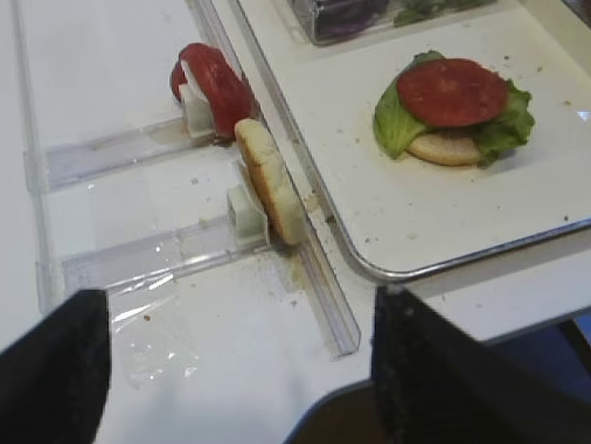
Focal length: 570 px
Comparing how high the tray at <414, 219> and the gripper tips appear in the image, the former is higher.
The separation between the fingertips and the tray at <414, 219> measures 29 cm.
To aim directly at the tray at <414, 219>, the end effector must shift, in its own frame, down.
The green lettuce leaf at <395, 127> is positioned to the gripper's right.
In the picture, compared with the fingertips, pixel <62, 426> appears lower.
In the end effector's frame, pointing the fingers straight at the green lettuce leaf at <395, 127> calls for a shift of 12 cm right and 4 cm down.
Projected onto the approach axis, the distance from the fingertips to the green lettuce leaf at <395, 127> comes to 30 cm.
